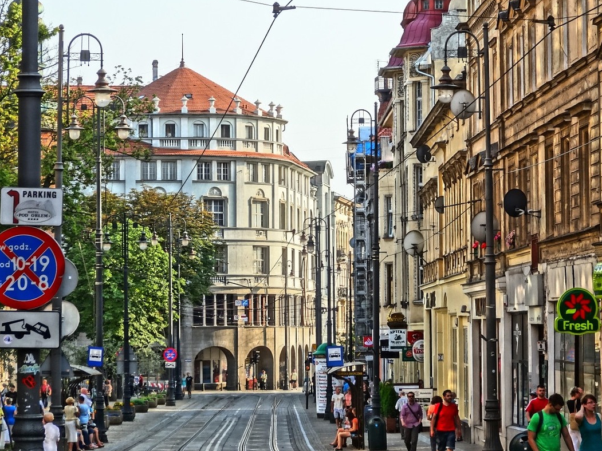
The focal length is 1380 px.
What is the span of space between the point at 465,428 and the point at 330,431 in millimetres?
8332

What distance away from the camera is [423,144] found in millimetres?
52428

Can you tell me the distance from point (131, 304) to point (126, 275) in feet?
61.1

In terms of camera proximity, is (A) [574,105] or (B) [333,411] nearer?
(A) [574,105]

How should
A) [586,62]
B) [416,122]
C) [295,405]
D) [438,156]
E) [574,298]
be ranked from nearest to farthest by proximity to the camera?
[574,298] → [586,62] → [438,156] → [416,122] → [295,405]

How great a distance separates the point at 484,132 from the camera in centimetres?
3702

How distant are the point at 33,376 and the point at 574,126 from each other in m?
18.1

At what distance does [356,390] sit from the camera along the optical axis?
121 feet

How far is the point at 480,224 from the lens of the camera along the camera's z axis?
34.6 metres

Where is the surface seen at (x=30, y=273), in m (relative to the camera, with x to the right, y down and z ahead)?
(-2.19, 0.39, 11.13)

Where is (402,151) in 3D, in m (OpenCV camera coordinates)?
(4.85, -3.52, 65.80)

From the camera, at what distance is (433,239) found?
1989 inches

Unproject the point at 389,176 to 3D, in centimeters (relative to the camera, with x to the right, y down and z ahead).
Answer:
(476, -264, 7424)

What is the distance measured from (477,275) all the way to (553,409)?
21089 millimetres

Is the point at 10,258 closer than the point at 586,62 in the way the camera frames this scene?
Yes

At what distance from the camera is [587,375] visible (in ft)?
87.2

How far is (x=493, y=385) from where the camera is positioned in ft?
85.9

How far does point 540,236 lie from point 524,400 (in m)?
4.52

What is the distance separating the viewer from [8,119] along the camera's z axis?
4499 cm

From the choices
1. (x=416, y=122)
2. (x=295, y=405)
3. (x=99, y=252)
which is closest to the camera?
(x=99, y=252)

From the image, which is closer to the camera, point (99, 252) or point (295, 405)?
point (99, 252)

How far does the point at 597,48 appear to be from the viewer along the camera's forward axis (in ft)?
82.2

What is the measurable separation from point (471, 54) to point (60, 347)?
1151 inches
